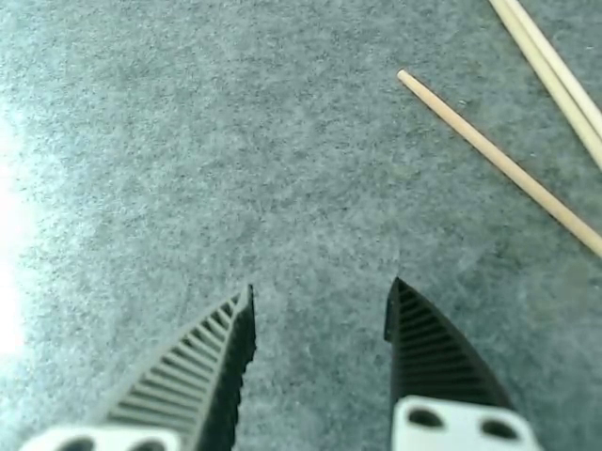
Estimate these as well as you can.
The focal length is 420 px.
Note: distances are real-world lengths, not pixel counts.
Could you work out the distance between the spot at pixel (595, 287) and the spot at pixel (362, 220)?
3.2 in or so.

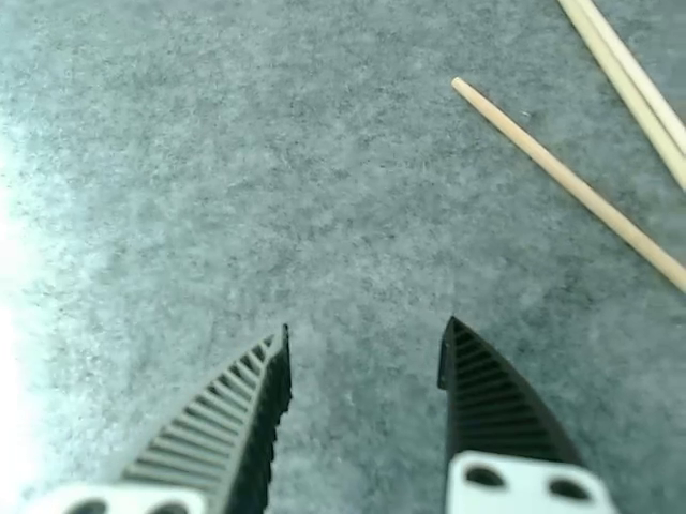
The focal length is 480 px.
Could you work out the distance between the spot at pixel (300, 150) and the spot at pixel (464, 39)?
3.2 in or so.

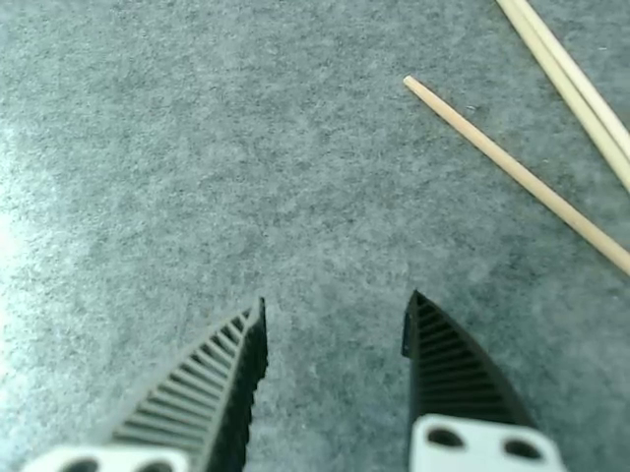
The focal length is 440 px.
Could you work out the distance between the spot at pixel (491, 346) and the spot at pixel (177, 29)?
8.0 in or so.

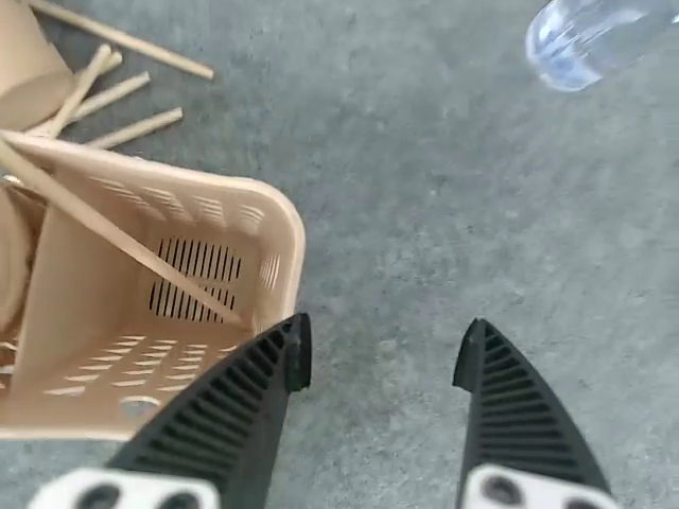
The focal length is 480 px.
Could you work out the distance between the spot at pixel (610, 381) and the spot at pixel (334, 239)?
8.7 in or so.

